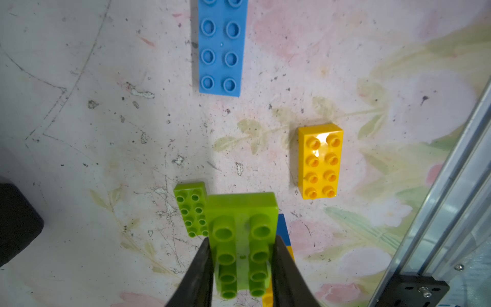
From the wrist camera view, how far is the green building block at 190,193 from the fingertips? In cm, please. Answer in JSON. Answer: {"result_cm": 10.2}
